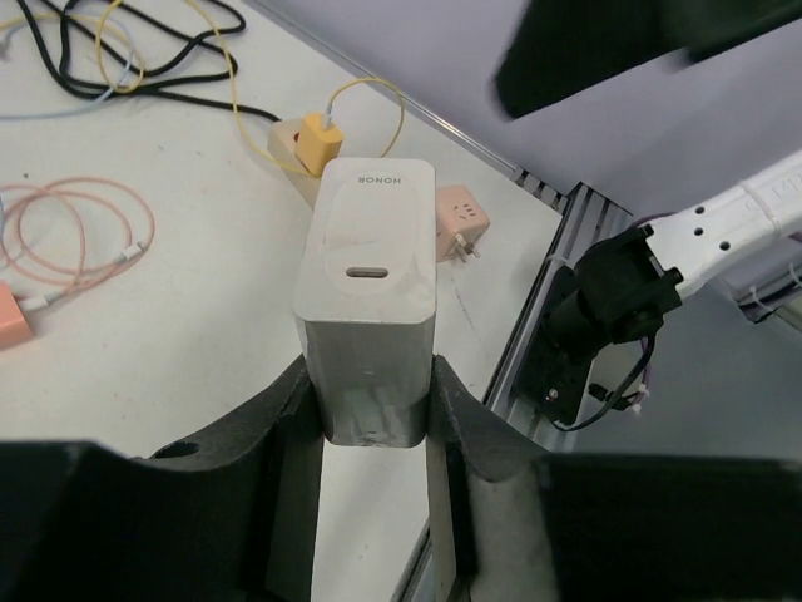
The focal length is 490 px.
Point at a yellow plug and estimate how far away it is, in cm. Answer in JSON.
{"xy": [318, 143], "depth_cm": 47.3}
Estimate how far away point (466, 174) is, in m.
0.640
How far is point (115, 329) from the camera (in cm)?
38.1
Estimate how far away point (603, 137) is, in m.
0.659
